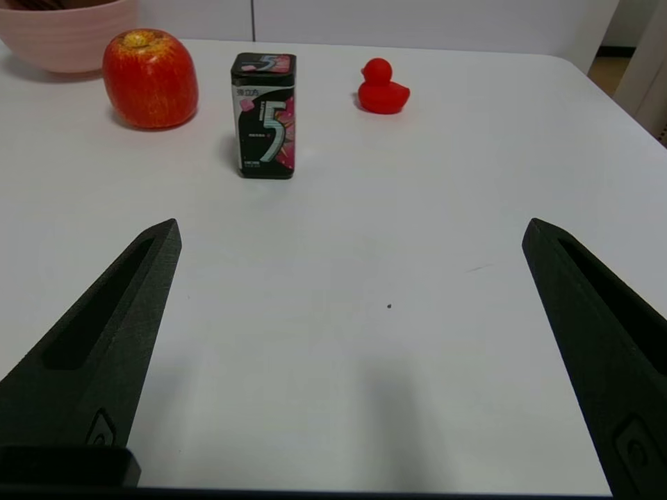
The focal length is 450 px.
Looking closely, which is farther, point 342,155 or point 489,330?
point 342,155

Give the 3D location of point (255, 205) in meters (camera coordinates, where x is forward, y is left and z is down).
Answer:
(0.318, 0.056, -0.032)

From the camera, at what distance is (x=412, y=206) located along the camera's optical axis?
12.85 inches

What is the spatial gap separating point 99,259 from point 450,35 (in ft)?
1.68

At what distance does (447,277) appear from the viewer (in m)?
0.27

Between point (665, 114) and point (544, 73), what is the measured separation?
1171mm

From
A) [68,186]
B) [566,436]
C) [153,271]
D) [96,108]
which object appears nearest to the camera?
[153,271]

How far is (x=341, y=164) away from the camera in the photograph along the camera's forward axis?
0.36m

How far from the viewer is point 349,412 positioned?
0.20 meters

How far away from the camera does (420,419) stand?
0.20 meters

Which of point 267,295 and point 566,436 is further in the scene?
point 267,295

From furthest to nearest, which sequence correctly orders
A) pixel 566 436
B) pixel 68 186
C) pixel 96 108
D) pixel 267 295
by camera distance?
pixel 96 108
pixel 68 186
pixel 267 295
pixel 566 436

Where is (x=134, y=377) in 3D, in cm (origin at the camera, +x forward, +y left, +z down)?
(8.7, 4.0, 2.5)

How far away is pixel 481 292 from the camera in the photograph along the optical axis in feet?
0.87

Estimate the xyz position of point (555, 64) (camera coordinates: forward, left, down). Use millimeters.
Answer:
(572, -275, -231)

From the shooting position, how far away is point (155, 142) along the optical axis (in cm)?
37.6

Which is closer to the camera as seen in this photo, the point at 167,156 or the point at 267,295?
the point at 267,295

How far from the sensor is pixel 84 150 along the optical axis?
0.36 metres

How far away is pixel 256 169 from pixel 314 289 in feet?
0.40

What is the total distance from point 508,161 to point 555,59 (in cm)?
29.8

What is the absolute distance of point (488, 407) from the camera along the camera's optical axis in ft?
0.69

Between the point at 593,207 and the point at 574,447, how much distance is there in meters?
0.20

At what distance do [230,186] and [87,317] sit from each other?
0.854 feet
